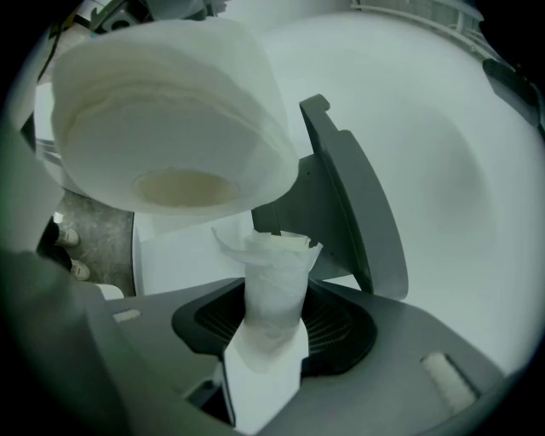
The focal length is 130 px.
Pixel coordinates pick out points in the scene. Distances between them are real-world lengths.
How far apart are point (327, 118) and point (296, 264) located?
0.10 m

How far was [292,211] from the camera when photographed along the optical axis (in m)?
0.17

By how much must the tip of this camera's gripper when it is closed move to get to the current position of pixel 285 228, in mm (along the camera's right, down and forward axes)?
(23, -36, 63)

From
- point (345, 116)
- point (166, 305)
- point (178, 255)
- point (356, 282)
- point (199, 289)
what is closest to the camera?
point (166, 305)

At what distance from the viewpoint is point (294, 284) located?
7.3cm

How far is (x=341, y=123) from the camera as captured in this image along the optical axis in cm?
15.5

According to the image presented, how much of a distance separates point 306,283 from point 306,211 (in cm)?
9.8

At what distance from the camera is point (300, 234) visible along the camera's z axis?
0.521 feet

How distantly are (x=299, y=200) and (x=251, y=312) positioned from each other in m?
0.14

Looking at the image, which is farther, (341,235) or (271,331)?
(341,235)

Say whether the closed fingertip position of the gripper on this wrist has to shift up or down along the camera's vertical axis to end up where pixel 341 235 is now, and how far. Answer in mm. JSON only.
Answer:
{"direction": "up", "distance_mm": 30}

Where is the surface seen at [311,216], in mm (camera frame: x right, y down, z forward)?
(47, 1, 156)

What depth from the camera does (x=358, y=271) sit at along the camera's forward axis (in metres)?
0.12

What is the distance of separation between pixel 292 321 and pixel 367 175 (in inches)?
4.12

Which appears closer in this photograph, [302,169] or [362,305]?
[362,305]

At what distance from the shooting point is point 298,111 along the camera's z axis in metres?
0.19

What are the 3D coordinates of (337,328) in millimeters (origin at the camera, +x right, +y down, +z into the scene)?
(33, 59, 50)

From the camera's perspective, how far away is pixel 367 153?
0.443 feet

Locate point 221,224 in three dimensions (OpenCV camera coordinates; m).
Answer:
(-0.094, 0.015, 0.224)

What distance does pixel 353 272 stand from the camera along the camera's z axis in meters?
0.12

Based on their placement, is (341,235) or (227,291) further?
(341,235)

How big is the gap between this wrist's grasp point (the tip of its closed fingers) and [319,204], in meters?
0.10

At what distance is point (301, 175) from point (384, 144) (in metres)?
0.12

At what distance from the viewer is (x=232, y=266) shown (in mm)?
205

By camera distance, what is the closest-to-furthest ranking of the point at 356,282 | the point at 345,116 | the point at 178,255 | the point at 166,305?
the point at 166,305 → the point at 356,282 → the point at 345,116 → the point at 178,255

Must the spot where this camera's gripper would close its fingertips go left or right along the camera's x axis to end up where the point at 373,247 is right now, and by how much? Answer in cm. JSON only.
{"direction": "right", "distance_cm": 5.5}

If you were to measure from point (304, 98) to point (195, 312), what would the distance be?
322 millimetres
